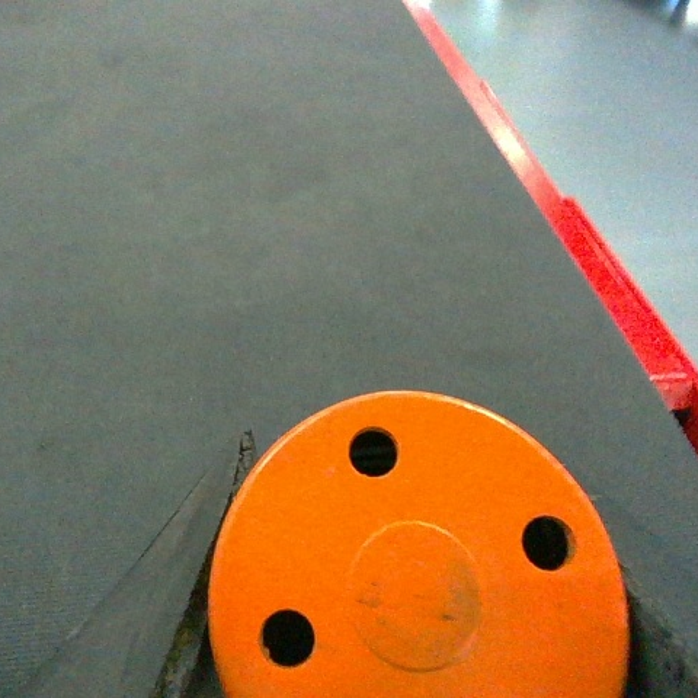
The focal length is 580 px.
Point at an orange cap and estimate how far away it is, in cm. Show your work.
Pixel: (410, 551)
Opposite edges: (217, 545), (610, 545)
Size in the image = 610 − 217 = 393 px
Physical size ≈ 4.6 cm
Distance = focal length × physical size / size in the image = 580 × 4.6 / 393 = 6.8 cm
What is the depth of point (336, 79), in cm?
65.8
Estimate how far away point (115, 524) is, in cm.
28.9
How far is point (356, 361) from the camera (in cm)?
36.2
